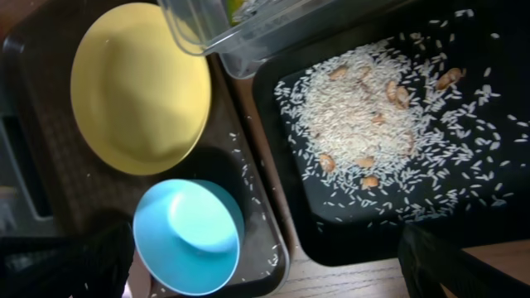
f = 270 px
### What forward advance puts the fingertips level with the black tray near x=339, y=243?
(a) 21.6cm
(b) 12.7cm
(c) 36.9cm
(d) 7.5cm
(b)

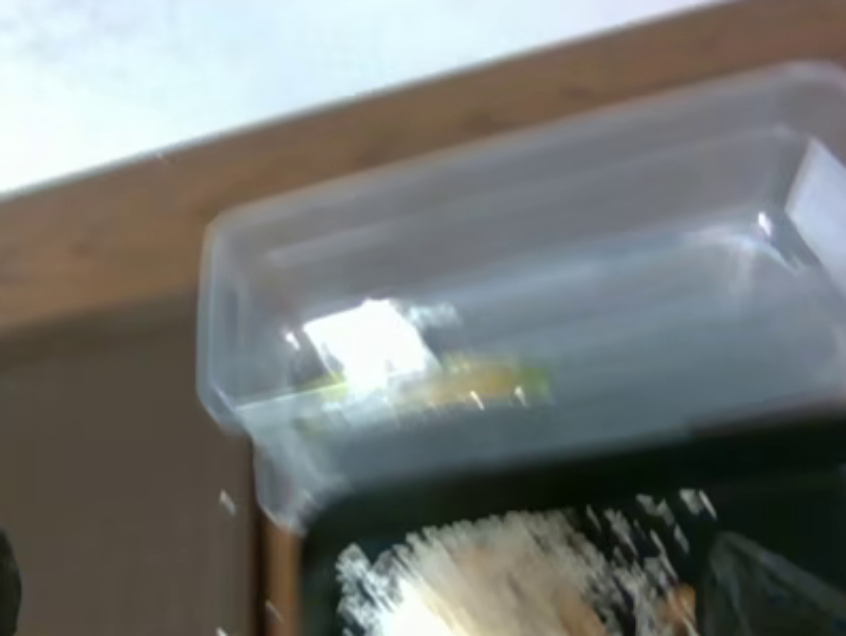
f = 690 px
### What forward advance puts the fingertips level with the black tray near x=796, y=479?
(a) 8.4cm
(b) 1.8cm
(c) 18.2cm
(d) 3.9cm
(c)

